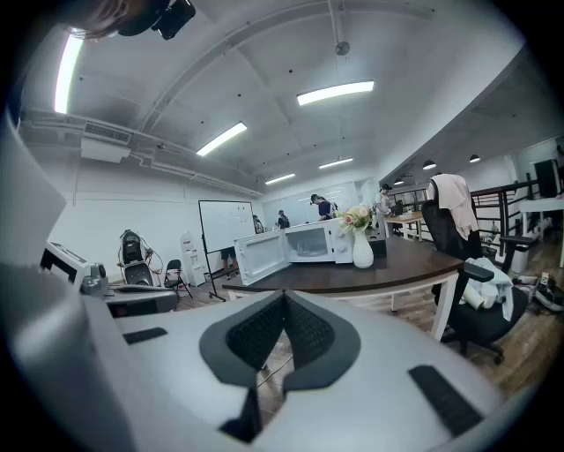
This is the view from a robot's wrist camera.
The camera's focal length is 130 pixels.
depth of the spot at (201,210)
Answer in feet. Roughly is fine. Digits only.

7

Quick check: how far is the spot at (194,244) from the spot at (226,297)? Answer in feet. Roughly is fine. Digits only.

6

Which is closer: the spot at (268,171), the spot at (294,109)?

spot at (294,109)

If I'm looking through this camera, how far away is the spot at (350,222)? Answer in feet. Roughly is fine. Digits only.

2

dist the spot at (268,171) to the spot at (337,284)? Answer in feet. Roughly is fine. Digits only.

20

How far does the spot at (194,244) lie from the point of view of this shot? Answer in feet. Roughly is fine. Digits only.

11

Of the two, the spot at (226,297) and the spot at (337,284), which is closest to the camera?

spot at (337,284)

